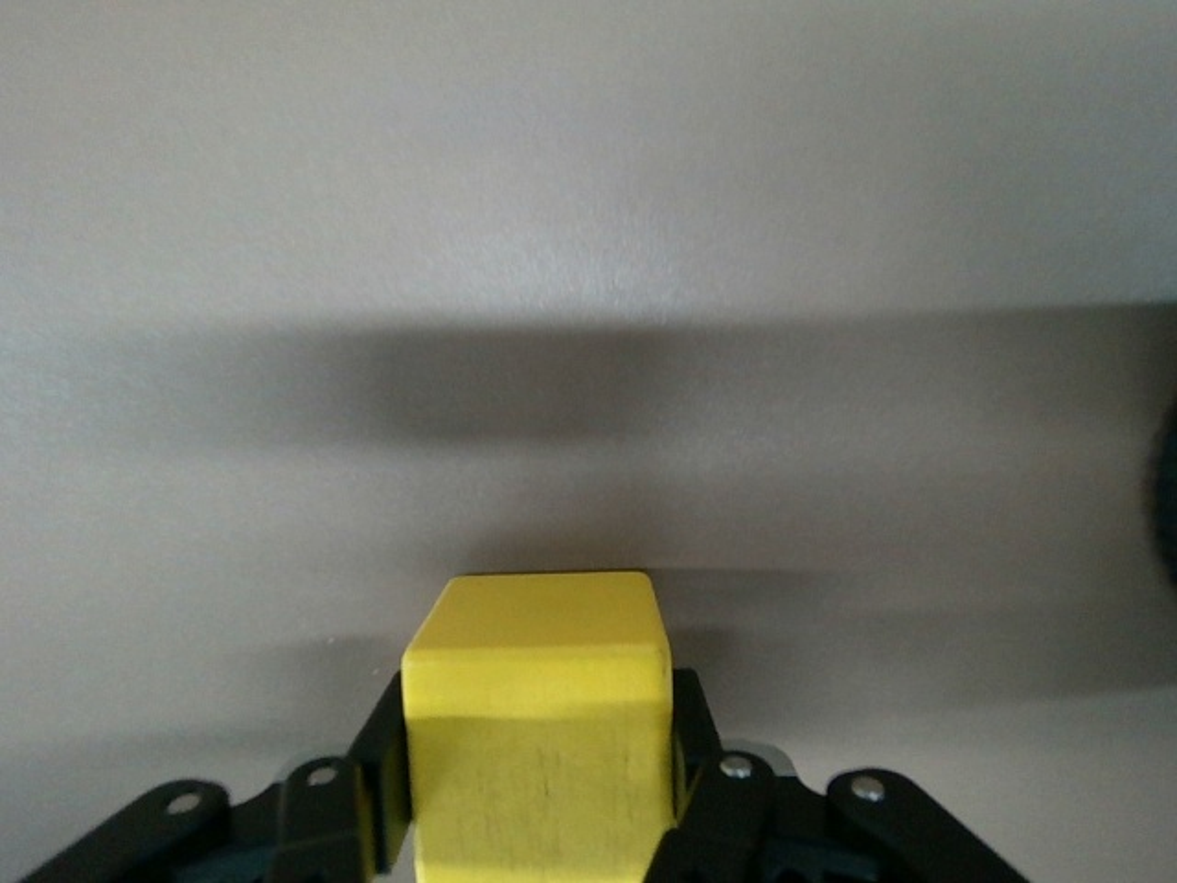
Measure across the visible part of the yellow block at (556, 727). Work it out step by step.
Real span ~ 4.8 cm
Endpoints: (409, 727), (668, 727)
Span in the image = 668 - 409 = 259 px
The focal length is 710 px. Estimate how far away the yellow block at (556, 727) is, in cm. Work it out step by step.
Depth = focal length * real span / span in the image = 710 * 4.8 / 259 = 13.2 cm
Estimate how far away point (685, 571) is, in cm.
18.1
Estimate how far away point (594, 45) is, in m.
0.168
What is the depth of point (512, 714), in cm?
13.1
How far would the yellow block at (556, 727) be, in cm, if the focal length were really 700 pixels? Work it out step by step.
Depth = focal length * real span / span in the image = 700 * 4.8 / 259 = 13.0 cm
